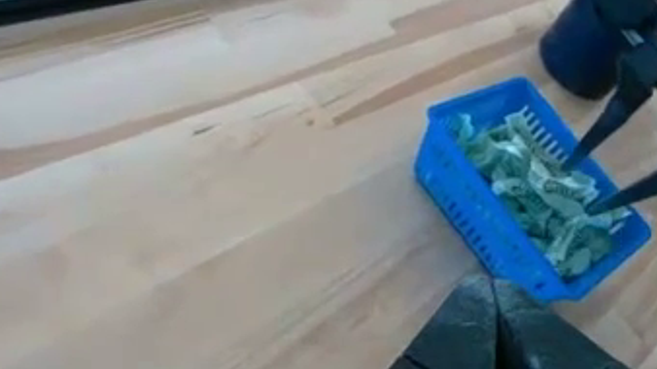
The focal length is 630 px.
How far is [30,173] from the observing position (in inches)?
13.76

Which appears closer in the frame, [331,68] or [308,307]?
[308,307]

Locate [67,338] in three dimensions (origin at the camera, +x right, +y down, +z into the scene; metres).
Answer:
(-0.117, 0.071, 0.309)

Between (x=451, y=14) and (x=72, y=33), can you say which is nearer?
(x=72, y=33)

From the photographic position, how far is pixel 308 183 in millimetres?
403

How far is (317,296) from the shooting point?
36.0 centimetres

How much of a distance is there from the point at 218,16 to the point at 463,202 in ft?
0.699

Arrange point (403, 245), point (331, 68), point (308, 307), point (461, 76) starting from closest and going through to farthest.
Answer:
1. point (308, 307)
2. point (403, 245)
3. point (331, 68)
4. point (461, 76)

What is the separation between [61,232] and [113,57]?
123mm

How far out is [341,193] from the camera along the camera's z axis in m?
0.406

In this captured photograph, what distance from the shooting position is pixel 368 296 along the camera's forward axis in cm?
37.1

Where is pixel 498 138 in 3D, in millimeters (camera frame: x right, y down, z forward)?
(119, -32, 427)

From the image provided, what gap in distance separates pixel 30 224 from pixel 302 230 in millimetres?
137

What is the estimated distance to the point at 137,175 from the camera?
0.368 m

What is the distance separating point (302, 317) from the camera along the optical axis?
350mm

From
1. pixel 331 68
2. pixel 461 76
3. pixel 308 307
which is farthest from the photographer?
pixel 461 76

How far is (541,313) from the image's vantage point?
8.7 centimetres

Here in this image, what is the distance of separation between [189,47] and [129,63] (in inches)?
1.62

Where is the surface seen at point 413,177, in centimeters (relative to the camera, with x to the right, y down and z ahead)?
(5.9, -0.5, 43.3)

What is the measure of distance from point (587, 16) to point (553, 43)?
43mm

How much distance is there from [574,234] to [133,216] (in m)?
0.271

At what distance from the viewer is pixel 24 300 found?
0.314m

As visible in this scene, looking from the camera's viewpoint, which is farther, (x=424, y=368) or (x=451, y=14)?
(x=451, y=14)
